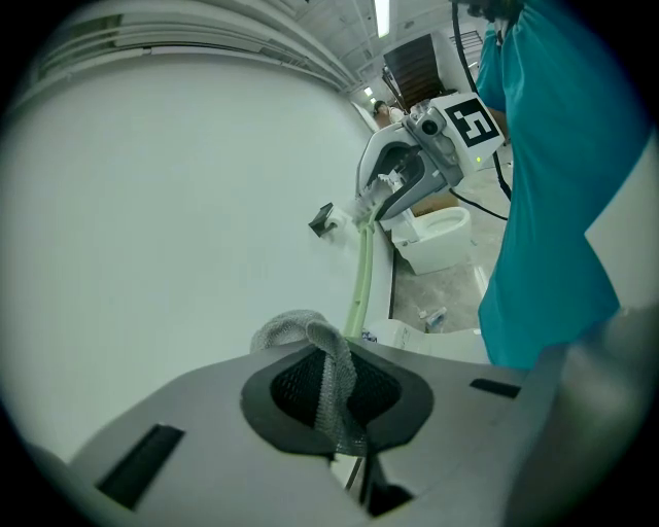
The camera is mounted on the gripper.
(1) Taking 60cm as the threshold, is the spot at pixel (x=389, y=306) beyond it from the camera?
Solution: yes
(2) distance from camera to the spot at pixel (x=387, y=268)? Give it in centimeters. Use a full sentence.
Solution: The camera is separated from the spot at pixel (x=387, y=268) by 152.1cm.
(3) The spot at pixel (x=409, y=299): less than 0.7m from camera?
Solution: no
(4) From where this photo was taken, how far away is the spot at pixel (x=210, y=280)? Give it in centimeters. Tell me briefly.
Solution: The spot at pixel (x=210, y=280) is at a depth of 40.8cm.
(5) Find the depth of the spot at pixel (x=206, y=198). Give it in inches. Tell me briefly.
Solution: The spot at pixel (x=206, y=198) is at a depth of 17.4in.
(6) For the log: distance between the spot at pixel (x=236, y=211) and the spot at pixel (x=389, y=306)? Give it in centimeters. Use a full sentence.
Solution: A straight line from the spot at pixel (x=236, y=211) to the spot at pixel (x=389, y=306) would be 136.3cm long.
